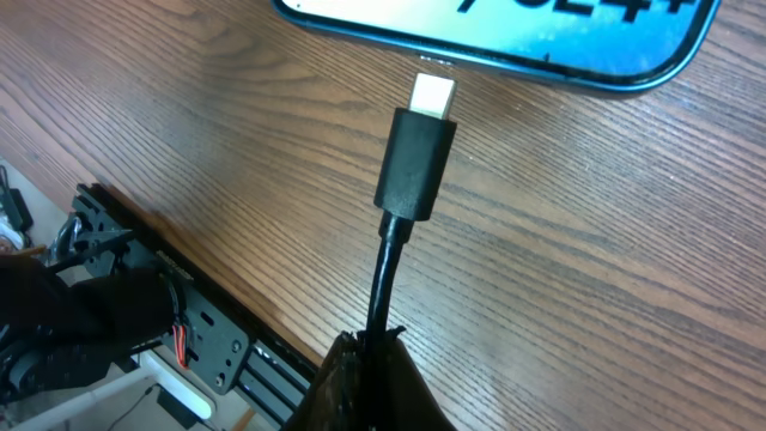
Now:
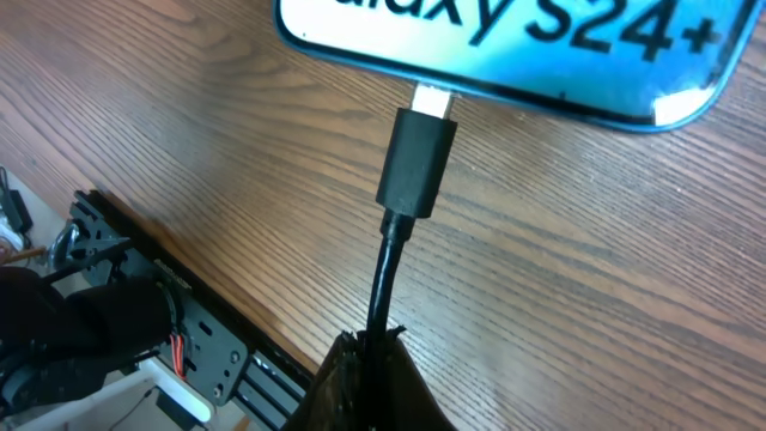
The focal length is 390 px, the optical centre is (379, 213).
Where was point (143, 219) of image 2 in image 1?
[144, 212]
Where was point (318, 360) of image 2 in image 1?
[319, 350]
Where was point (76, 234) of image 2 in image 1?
[78, 226]
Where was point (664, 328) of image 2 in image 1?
[658, 313]
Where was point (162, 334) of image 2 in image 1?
[165, 324]
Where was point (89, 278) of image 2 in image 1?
[91, 269]
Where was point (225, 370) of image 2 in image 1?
[227, 359]
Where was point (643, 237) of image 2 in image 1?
[637, 224]
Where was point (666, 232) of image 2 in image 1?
[659, 219]
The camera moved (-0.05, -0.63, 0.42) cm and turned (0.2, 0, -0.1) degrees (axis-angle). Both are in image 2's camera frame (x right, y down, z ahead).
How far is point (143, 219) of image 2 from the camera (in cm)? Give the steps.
Same point in image 1: (144, 212)
Lens distortion: small
With the camera's turn undone = (144, 212) rotated by (-0.2, 0, 0.1) degrees = (144, 213)
Shift in y = 213 - 219 = -6 px, too small to triangulate
Depth by eye ~ 37.9 cm
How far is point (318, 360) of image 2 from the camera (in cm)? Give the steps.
Same point in image 1: (319, 350)
Lens distortion: small
With the camera's turn undone = (319, 350) rotated by (-0.2, 0, 0.1) degrees = (319, 351)
Shift in y = 351 - 360 = -9 px, too small to triangulate
Depth by eye ~ 31.6 cm
